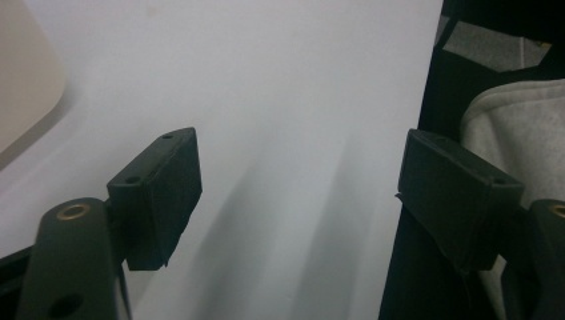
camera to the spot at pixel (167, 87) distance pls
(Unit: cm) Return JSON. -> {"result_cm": 14.6}
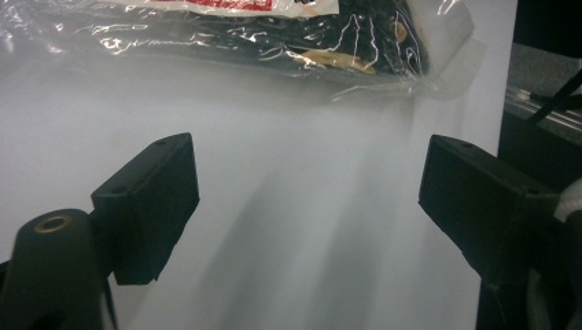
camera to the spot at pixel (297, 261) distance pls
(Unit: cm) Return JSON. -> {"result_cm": 11.6}
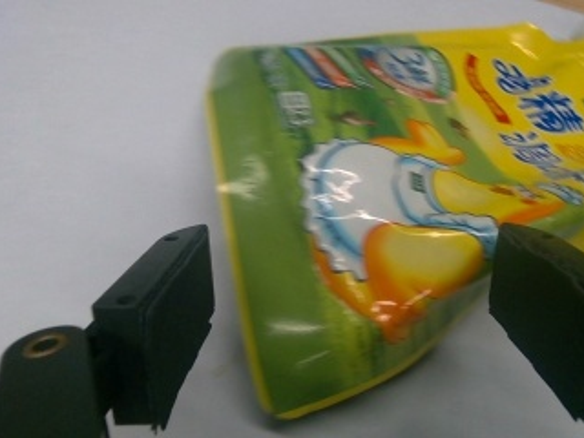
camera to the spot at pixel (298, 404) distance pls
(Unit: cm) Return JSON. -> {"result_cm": 9.3}
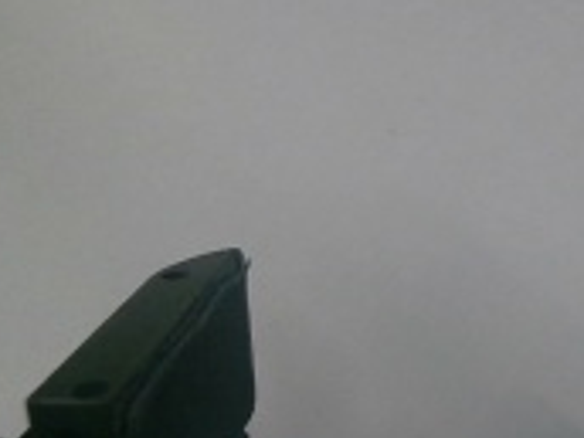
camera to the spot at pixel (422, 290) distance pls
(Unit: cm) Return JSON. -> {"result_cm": 14.0}
